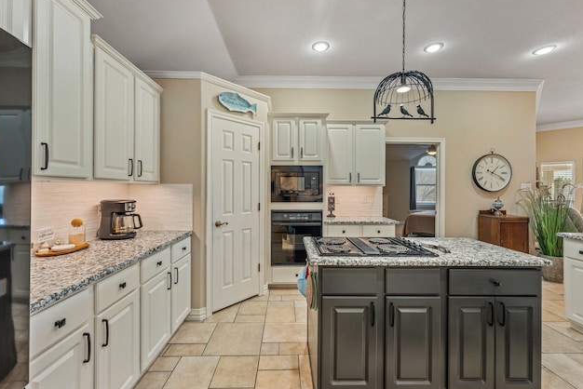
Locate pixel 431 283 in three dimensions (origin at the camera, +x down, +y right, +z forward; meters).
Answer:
(0.54, 0.86, 1.69)

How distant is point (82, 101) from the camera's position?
1689 millimetres

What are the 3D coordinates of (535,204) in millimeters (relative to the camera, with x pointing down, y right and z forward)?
(143, 3618, 4082)

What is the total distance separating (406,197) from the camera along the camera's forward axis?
8252 millimetres

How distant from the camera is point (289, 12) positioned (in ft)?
8.20

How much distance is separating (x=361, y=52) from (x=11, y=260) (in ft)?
11.5

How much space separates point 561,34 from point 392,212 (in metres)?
5.80

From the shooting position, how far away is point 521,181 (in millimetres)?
4239

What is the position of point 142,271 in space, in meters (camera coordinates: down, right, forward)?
(0.53, -1.03, 1.88)

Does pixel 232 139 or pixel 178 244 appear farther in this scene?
pixel 232 139

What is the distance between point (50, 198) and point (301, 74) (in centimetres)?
319

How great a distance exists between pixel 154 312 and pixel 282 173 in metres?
2.14

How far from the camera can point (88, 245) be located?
202 cm

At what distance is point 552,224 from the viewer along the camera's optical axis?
3.96 m

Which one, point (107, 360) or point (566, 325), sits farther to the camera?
point (566, 325)

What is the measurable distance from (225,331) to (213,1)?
2.98m

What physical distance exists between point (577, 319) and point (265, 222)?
3.24 meters

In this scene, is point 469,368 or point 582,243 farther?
point 582,243

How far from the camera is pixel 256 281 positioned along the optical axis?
134 inches

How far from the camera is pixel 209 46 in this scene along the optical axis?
9.65ft

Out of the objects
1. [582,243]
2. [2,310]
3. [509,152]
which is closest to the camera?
[2,310]

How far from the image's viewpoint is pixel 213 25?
2.61 meters

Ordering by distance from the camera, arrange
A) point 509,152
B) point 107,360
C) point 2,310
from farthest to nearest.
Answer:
point 509,152
point 107,360
point 2,310
